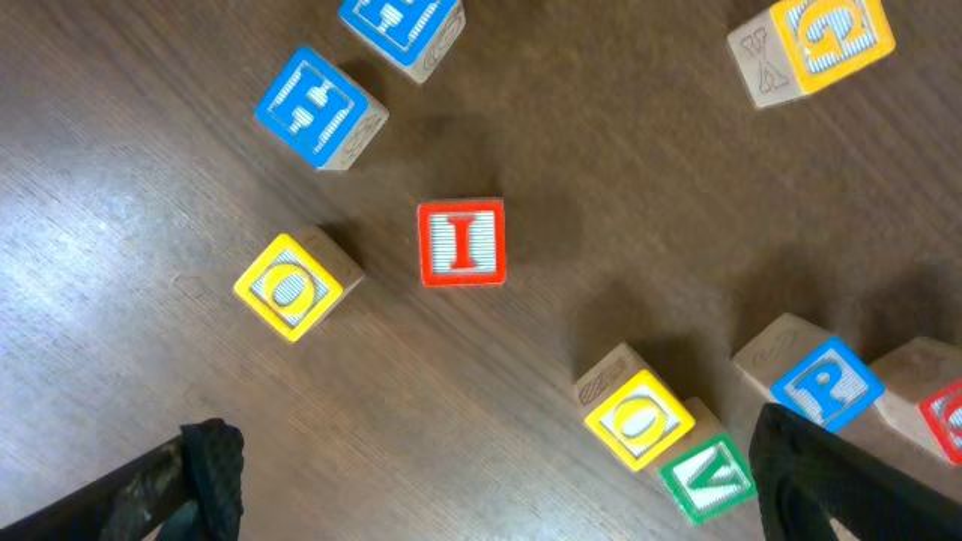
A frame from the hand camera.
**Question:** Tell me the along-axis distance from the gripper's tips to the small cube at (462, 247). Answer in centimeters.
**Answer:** 8.7

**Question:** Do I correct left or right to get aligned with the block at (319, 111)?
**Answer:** left

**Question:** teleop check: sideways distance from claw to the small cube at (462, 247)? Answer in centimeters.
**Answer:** left 0.6

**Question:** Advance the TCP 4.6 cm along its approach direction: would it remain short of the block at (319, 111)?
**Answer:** yes

